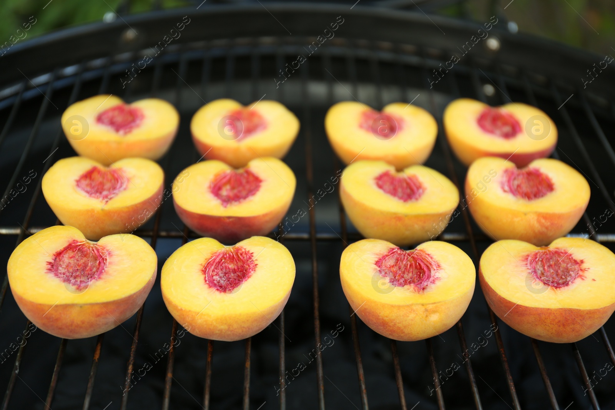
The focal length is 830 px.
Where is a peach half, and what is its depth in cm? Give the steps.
Location: (80, 281)
Endpoints: (9, 283), (154, 277)
Apparent size = √((154 − 9)² + (283 − 277)²) = 145 px
Actual size ≈ 7.4 cm
Distance from the camera = focal length × actual size ÷ apparent size = 830 × 7.4 ÷ 145 = 42.4 cm
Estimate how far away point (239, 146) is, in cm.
52.6
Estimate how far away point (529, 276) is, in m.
0.438
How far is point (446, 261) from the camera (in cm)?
44.0
